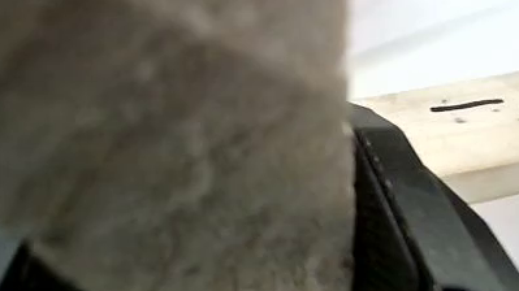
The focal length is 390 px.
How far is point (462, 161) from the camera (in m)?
0.131
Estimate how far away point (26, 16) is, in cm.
4.1
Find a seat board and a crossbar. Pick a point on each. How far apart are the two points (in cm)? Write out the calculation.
Seat board: pixel (148, 56), depth ≈ 4.6 cm
Crossbar: pixel (485, 127), depth ≈ 13.8 cm
Gap in the image plane ≈ 10.4 cm
Depth gap = 13.8 - 4.6 = 9.2 cm
Total distance = sqrt(gap in the image plane^2 + depth gap^2) = sqrt(10.4^2 + 9.2^2) = 13.9 cm
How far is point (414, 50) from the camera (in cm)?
19.8
